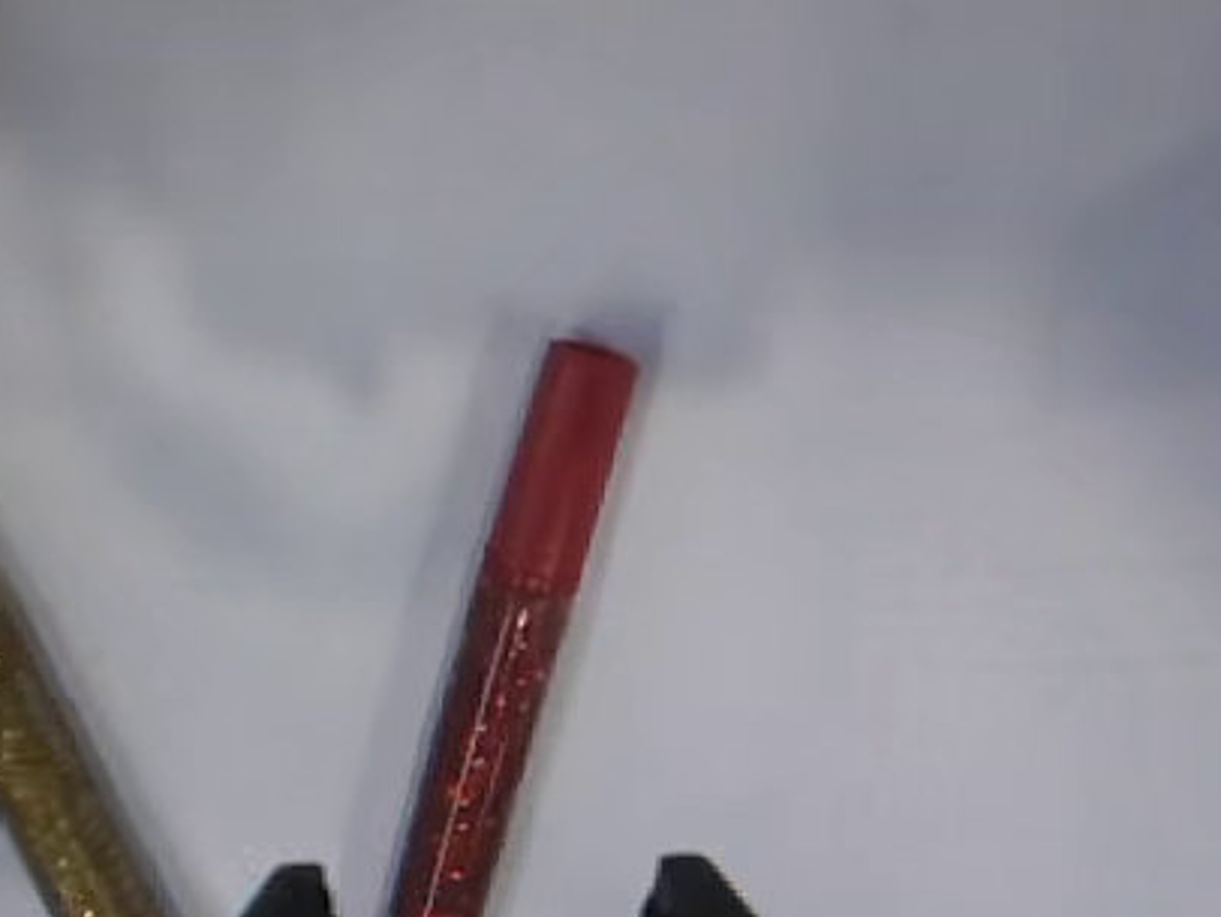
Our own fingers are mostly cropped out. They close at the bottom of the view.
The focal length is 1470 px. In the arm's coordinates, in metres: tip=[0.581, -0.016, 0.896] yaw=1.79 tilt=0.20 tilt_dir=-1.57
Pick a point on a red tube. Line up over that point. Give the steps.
Red tube: pixel (494, 729)
Spot straight below the gripper: (585, 556)
Offset right in the picture ≈ -0.012 m
Offset up in the picture ≈ -0.025 m
Picture right, in the arm's axes = (cos(yaw), sin(yaw)) = (cos(1.79), sin(1.79)) = (-0.217, 0.976)
Picture up, in the arm's axes = (-sin(yaw), cos(yaw)) = (-0.976, -0.217)
Move = offset right × picture right + offset up × picture up = -0.012 × (-0.217, 0.976) + (-0.025) × (-0.976, -0.217) = (0.027, -0.006) m
New position = tip + move = (0.581, -0.016) + (0.027, -0.006) = (0.608, -0.022) m
Distance to move = √(0.027² + (-0.006)²) = 0.028 m
Already lined up (within 0.02 m)? 0.028 ≥ 0.02, so no
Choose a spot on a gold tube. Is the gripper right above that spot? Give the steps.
Gold tube: pixel (7, 717)
Spot straight below the gripper: (585, 556)
Offset right in the picture ≈ -0.083 m
Offset up in the picture ≈ -0.029 m
Picture right, in the arm's axes = (cos(yaw), sin(yaw)) = (cos(1.79), sin(1.79)) = (-0.217, 0.976)
Picture up, in the arm's axes = (-sin(yaw), cos(yaw)) = (-0.976, -0.217)
Move = offset right × picture right + offset up × picture up = -0.083 × (-0.217, 0.976) + (-0.029) × (-0.976, -0.217) = (0.046, -0.075) m
New position = tip + move = (0.581, -0.016) + (0.046, -0.075) = (0.627, -0.091) m
Distance to move = √(0.046² + (-0.075)²) = 0.088 m
Lined up (within 0.02 m)? 0.088 ≥ 0.02, so no
